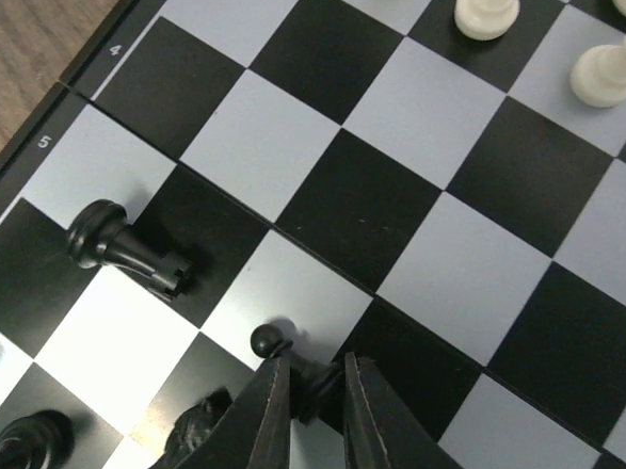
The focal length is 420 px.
Query: How far is the surface at 332,154 from me, looking through this camera?
Result: ~11.0cm
Query: Q: distance between the surface at 110,119 and the surface at 39,235?
Result: ~3.7cm
Query: what depth is the surface at 39,235 at
Result: ~11.2cm
Query: From this vantage point, how far off is the surface at 230,262?
Result: ~10.8cm
